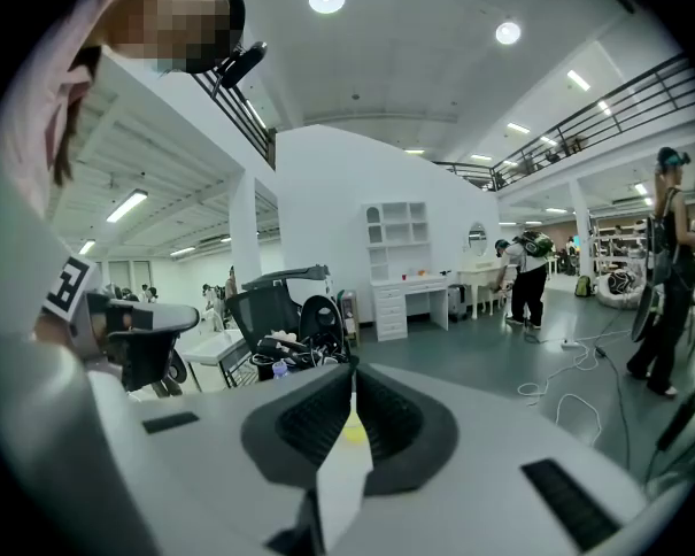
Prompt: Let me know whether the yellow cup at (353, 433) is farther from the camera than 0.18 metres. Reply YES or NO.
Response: YES

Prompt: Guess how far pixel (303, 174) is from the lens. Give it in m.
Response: From where the picture was taken, pixel (303, 174) is about 2.5 metres away.

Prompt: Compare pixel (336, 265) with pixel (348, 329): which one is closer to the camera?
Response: Pixel (336, 265) and pixel (348, 329) differ in depth, and the closer of them is pixel (348, 329).

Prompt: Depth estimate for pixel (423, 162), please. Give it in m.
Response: Relative to the camera, pixel (423, 162) sits at a depth of 2.4 metres.

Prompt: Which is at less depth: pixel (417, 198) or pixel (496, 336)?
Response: Of pixel (496, 336) and pixel (417, 198), the one nearer the lens is pixel (496, 336).

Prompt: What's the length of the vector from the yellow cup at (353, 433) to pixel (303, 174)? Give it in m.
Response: The yellow cup at (353, 433) and pixel (303, 174) sit about 3.1 metres from each other.

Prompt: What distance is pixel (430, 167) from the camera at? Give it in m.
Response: Measured from the camera, pixel (430, 167) is 2.4 metres away.

